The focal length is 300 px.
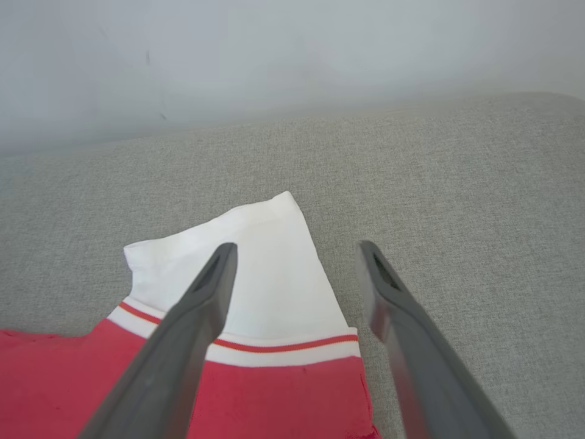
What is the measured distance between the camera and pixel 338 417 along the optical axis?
14.7cm

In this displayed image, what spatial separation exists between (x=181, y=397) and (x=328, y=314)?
13.3 centimetres

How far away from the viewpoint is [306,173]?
0.823 feet

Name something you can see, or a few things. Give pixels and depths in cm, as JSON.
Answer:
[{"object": "pale wall", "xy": [281, 55], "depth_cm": 36.9}]

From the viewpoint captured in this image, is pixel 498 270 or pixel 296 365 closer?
pixel 296 365

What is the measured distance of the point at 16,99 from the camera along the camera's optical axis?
408 mm

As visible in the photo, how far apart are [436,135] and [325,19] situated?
185 millimetres

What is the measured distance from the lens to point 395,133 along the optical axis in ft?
0.874

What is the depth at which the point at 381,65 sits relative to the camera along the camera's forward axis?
0.380 metres

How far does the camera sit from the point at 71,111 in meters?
0.431

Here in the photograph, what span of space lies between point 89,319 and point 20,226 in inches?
5.04

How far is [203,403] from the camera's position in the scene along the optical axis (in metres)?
0.165

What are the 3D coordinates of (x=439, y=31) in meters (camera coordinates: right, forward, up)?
(0.168, 0.344, 0.215)

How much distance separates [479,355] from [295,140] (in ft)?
0.710

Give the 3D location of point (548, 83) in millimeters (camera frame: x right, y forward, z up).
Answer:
(352, 396, 187)

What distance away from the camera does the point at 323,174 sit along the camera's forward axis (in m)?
0.248

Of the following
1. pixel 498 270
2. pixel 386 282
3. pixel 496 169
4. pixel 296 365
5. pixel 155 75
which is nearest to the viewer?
pixel 386 282

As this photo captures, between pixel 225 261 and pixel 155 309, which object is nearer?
pixel 225 261
